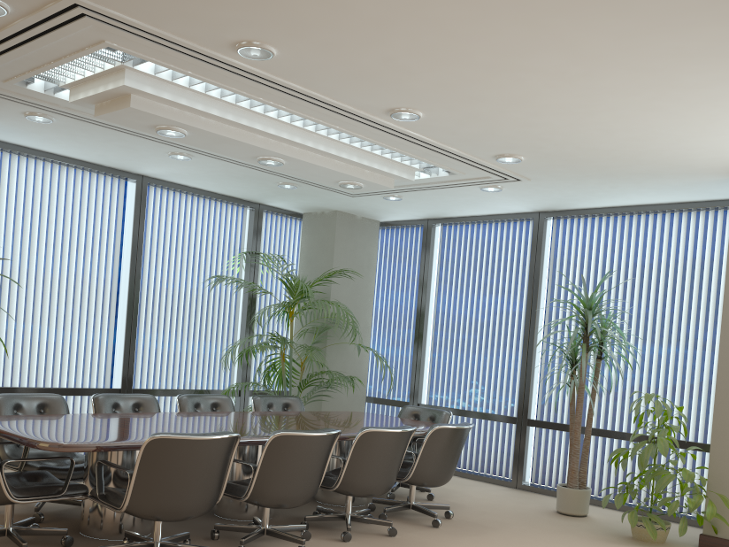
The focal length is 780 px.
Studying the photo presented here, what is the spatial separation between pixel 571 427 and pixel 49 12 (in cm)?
560

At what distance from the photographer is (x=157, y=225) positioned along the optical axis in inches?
339

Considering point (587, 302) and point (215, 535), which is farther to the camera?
point (587, 302)

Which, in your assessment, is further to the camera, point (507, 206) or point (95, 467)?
point (507, 206)

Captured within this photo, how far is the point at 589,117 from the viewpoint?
5278 millimetres

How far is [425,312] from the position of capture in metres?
9.56

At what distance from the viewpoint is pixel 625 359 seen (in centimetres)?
790

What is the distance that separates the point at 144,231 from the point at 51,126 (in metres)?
2.10

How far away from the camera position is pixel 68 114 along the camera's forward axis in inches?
240

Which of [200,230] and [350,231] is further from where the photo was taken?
[350,231]

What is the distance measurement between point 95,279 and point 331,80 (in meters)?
4.20

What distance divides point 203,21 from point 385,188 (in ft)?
10.4

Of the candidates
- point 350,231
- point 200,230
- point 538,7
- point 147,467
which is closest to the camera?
point 538,7

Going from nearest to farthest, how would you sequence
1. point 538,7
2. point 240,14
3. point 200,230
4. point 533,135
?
point 538,7, point 240,14, point 533,135, point 200,230

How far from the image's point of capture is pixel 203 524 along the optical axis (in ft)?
18.6

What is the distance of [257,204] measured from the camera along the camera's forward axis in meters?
9.49

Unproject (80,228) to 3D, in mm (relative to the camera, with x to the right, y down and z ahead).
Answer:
(-2864, -447, 7866)

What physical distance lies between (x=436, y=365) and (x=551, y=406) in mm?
1585

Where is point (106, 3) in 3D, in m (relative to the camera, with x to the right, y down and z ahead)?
(-1.29, -1.34, 4.02)

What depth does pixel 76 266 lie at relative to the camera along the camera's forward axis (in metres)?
7.89

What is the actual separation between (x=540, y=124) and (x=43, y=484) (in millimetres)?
4070

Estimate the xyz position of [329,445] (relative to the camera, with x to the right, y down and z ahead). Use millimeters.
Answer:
(-235, 1161, 5182)

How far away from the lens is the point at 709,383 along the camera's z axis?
740cm
